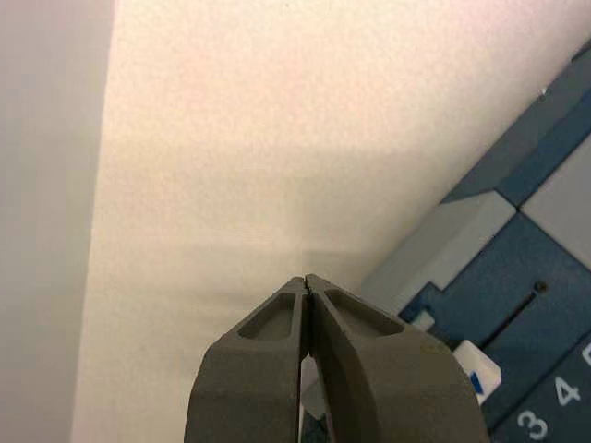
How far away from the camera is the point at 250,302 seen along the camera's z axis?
0.736 ft

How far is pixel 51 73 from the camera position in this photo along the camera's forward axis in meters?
0.239

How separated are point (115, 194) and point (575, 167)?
22.4 centimetres

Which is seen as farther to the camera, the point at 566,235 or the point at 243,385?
the point at 566,235

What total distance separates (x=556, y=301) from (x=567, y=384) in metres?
0.027

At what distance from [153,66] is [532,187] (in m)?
0.209

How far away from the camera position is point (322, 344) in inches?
4.47

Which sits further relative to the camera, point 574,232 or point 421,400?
point 574,232

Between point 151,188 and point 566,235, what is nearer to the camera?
point 566,235

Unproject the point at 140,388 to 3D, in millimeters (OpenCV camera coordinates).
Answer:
(-91, 98, 229)

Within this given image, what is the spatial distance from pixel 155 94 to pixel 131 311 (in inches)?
5.12

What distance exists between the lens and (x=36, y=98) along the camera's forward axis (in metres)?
0.239

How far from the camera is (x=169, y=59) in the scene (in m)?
0.236

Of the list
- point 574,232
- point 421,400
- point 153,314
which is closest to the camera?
point 421,400

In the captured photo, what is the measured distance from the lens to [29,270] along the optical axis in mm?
236

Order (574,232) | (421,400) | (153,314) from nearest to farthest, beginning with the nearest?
1. (421,400)
2. (574,232)
3. (153,314)

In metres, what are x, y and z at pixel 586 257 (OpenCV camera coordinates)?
(0.096, 0.012, 0.135)

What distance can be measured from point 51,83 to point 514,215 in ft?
0.853

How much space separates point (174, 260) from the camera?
23.1cm

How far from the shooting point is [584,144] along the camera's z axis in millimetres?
138

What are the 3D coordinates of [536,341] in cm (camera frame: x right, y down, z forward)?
(7.9, 4.0, 13.4)

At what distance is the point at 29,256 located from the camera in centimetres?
23.6

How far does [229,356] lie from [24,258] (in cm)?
21.9
